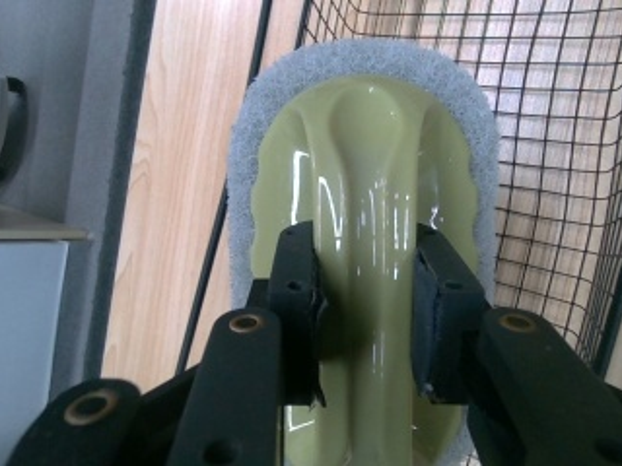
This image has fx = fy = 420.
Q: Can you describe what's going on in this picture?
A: A black two-fingered gripper is positioned around the handle of a glossy olive-green scrubber with a grey sponge-like pad. A black wire mesh basket is on the right, and light wood-look boards are visible behind. On the left there is a dark grey area with a paler grey panel.
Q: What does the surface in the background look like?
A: Light wood-grain boards with dark gaps
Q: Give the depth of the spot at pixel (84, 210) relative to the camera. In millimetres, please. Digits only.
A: 1394
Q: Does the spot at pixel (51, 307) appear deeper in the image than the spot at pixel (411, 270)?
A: yes
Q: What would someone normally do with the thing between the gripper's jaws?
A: It is normally used for scrubbing surfaces clean.
